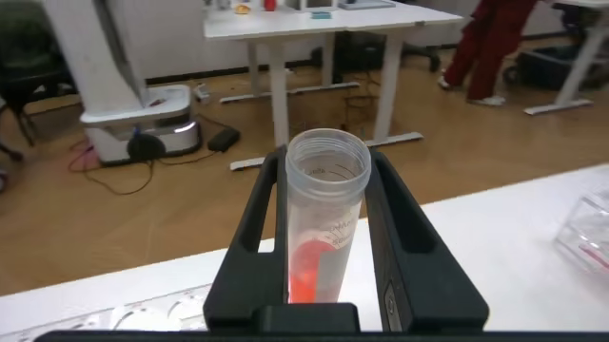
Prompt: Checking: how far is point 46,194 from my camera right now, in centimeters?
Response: 157.2 cm

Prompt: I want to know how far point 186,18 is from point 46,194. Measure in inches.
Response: 73.6 in

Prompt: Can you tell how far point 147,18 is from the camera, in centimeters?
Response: 259.6 cm

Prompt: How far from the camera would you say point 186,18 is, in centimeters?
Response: 268.9 cm

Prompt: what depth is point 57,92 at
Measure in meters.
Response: 2.293 m

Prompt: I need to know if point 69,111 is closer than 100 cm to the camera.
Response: no

